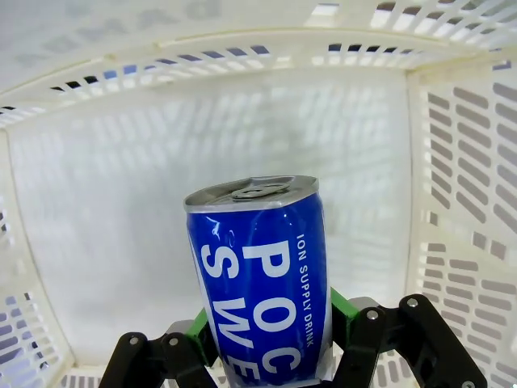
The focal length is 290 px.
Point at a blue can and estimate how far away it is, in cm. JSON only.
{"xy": [257, 234], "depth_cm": 8.7}
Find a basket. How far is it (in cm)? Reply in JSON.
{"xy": [139, 104], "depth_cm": 18.7}
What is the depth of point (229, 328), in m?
0.096
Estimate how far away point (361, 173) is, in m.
0.217
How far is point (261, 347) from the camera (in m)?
0.093
